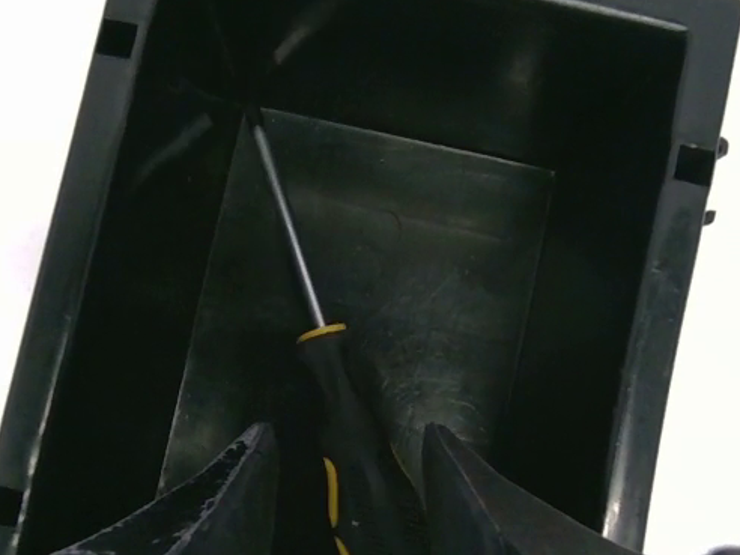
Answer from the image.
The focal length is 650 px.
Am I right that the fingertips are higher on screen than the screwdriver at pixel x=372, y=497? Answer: yes
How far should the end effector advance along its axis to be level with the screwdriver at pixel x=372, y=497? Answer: approx. 0.5 centimetres
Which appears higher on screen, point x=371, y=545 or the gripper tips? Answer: the gripper tips
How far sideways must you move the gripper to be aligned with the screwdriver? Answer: 0.5 centimetres right
